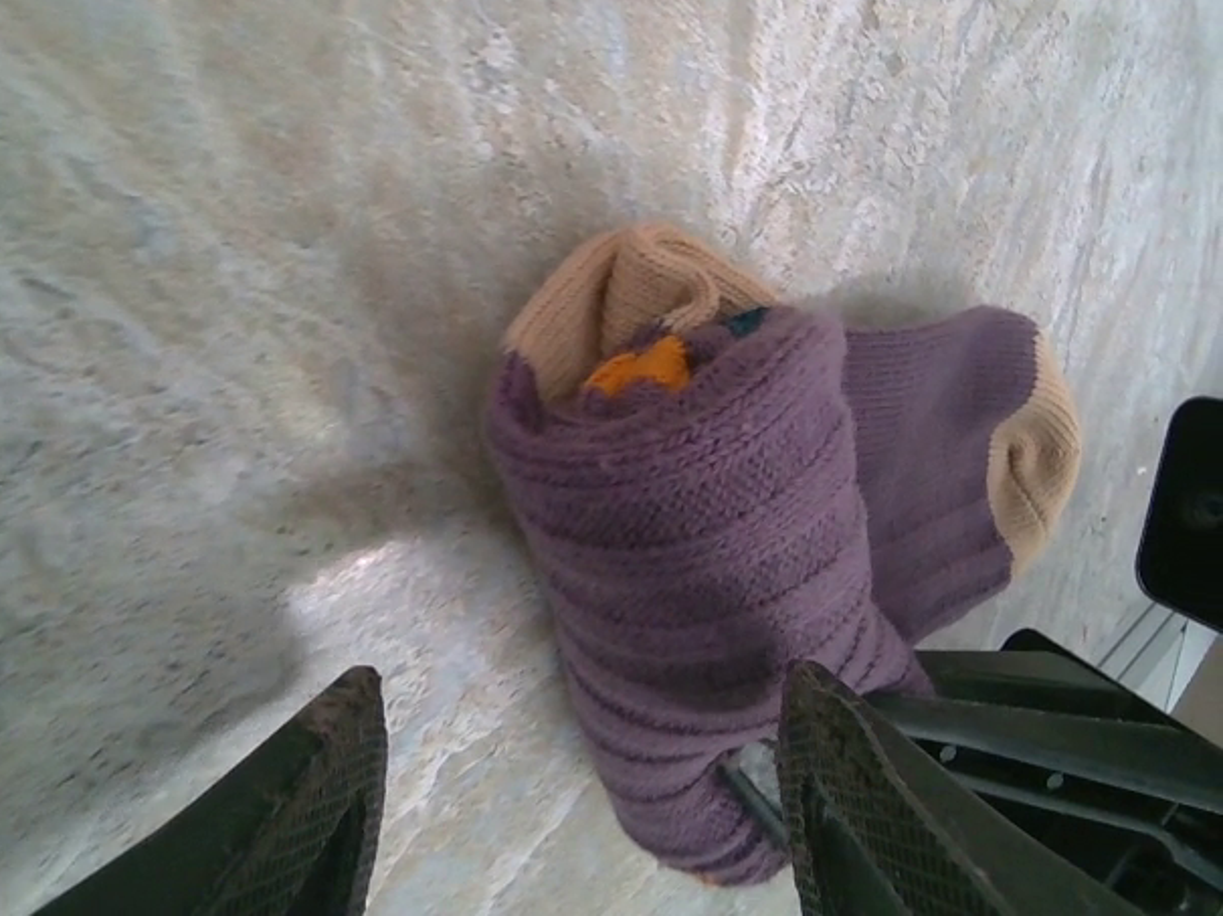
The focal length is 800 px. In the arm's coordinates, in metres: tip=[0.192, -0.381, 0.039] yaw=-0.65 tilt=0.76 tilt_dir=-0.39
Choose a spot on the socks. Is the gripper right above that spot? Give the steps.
Socks: at (708, 532)
Going straight down, the gripper lands at: (445, 614)
Error right in the image ~ 0.014 m
Error up in the image ~ 0.022 m
Image right, in the arm's axes = (cos(yaw), sin(yaw)) = (cos(-0.65), sin(-0.65)) = (0.796, -0.605)
Image up, in the arm's axes = (-sin(yaw), cos(yaw)) = (0.605, 0.796)
Move = error right * image right + error up * image up = 0.014 * (0.796, -0.605) + 0.022 * (0.605, 0.796) = (0.024, 0.009) m
New position = tip + move = (0.192, -0.381) + (0.024, 0.009) = (0.216, -0.372) m
Length of the move = sqrt(0.024**2 + 0.009**2) = 0.026 m
Lined up (within 0.02 m)? 0.026 >= 0.02, so no
